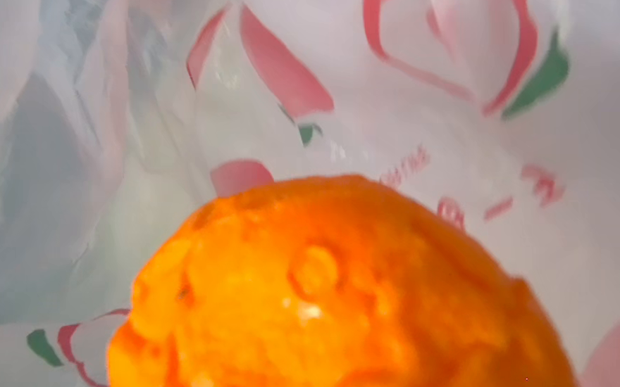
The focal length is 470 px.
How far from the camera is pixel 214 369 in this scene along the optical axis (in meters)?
0.07

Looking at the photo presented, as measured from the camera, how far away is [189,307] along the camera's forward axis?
7.1 cm

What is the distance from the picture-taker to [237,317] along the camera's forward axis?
0.07 meters

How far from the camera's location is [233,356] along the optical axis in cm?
6.9

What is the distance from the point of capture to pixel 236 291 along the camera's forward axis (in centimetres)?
6.8
